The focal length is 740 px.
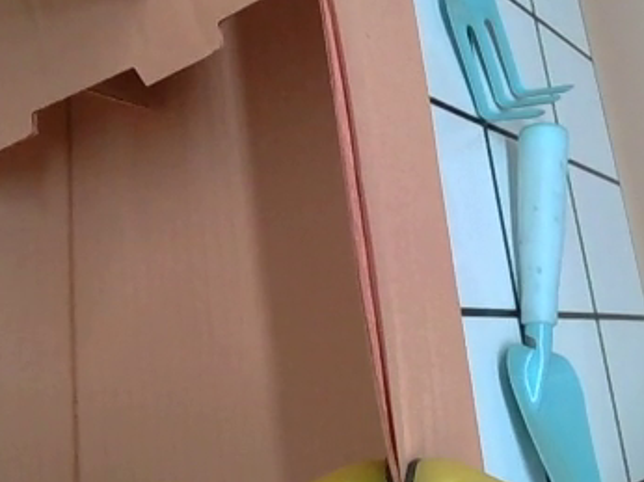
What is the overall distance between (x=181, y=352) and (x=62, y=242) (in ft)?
0.13

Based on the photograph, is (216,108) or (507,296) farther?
(507,296)

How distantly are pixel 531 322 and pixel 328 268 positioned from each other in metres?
0.22

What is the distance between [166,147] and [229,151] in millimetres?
17

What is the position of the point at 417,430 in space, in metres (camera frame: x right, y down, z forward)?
(0.012, 0.024, 0.093)

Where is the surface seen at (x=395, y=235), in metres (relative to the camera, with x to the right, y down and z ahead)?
(0.010, -0.001, 0.102)

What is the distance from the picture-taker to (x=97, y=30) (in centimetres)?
12.9

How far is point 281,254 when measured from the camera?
152 millimetres

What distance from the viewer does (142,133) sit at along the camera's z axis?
0.563 feet

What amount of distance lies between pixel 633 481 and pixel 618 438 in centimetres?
2.7

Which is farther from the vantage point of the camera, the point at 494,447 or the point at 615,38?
the point at 615,38

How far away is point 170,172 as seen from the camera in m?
0.17

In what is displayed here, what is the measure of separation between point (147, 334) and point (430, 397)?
85 mm

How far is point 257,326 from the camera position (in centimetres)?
15.3

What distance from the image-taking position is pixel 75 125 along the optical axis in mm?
180

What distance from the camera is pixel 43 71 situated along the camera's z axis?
0.14 metres

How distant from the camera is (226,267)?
0.16 meters

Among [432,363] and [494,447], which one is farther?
[494,447]

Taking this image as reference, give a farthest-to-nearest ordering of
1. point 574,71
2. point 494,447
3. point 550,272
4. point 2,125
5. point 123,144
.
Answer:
point 574,71 → point 550,272 → point 494,447 → point 123,144 → point 2,125

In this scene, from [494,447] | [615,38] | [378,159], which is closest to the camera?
[378,159]

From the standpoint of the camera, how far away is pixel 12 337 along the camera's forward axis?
6.48 inches

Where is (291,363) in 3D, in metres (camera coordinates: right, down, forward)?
(-0.006, 0.024, 0.148)

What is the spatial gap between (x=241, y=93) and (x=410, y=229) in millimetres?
67
